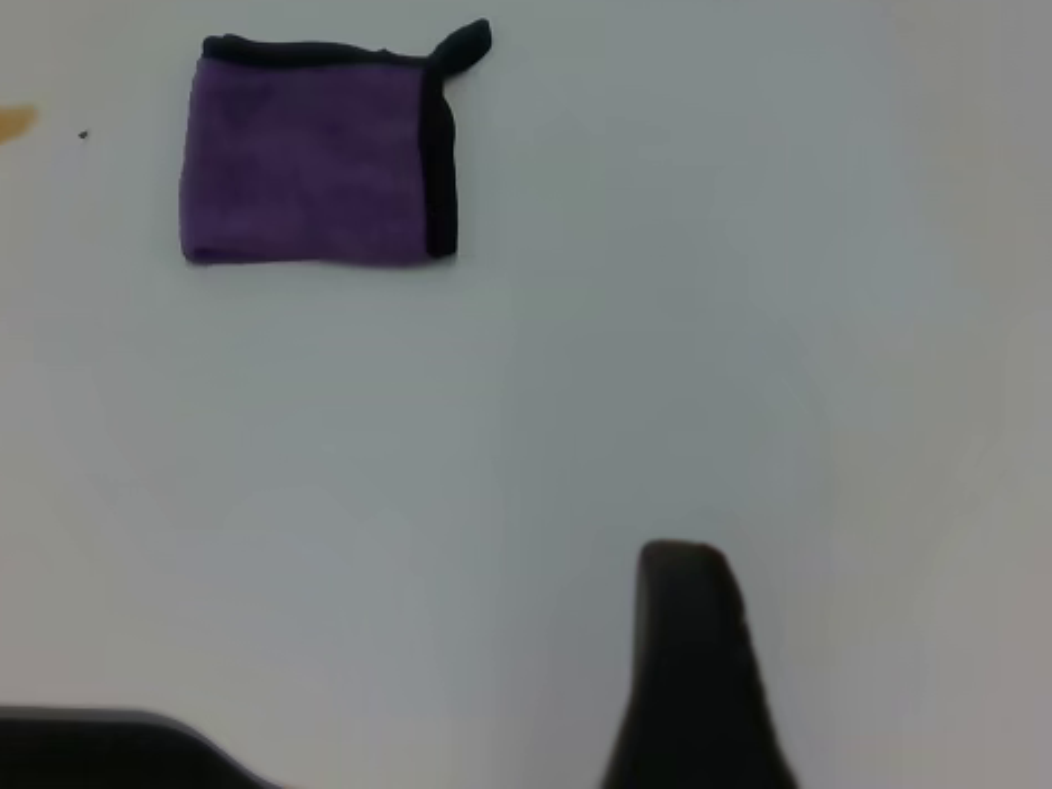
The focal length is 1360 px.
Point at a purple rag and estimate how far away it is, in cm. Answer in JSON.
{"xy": [316, 141], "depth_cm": 57.4}
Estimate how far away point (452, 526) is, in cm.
49.4
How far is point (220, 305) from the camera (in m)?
0.55
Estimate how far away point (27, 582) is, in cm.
48.4
